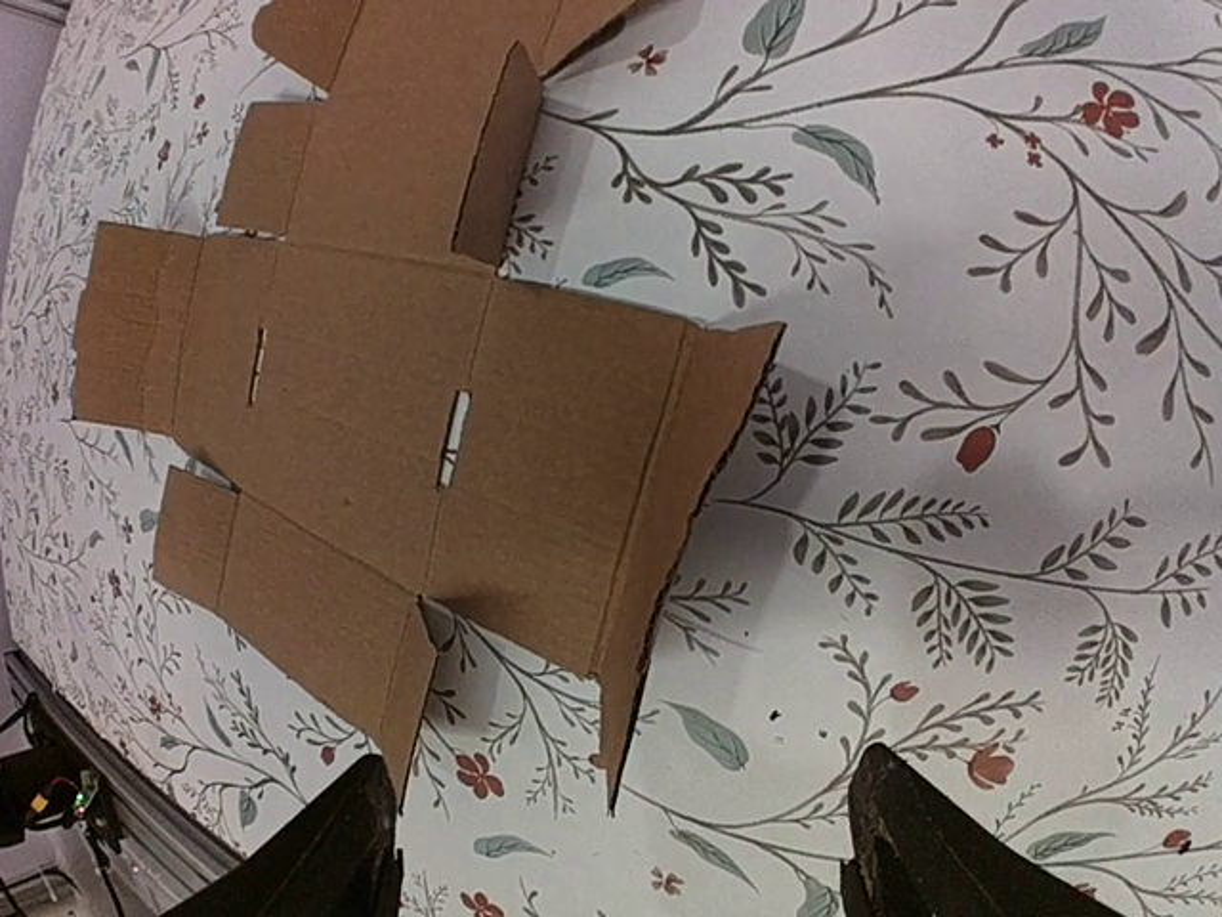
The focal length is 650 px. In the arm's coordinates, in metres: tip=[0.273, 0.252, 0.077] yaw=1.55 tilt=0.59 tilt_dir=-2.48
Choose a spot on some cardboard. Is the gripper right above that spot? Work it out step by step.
Cardboard: at (308, 362)
Spot straight below the gripper: (728, 662)
Gap right in the image ≈ -0.148 m
Gap up in the image ≈ 0.090 m
Image right, in the arm's axes = (cos(yaw), sin(yaw)) = (cos(1.55), sin(1.55)) = (0.021, 1.000)
Image up, in the arm's axes = (-sin(yaw), cos(yaw)) = (-1.000, 0.021)
Move = gap right × image right + gap up × image up = -0.148 × (0.021, 1.000) + 0.090 × (-1.000, 0.021) = (-0.093, -0.146) m
Target = tip + move = (0.273, 0.252) + (-0.093, -0.146) = (0.180, 0.106) m
Distance to move = √((-0.093)² + (-0.146)²) = 0.173 m
Lined up (within 0.02 m)? 0.173 ≥ 0.02, so no
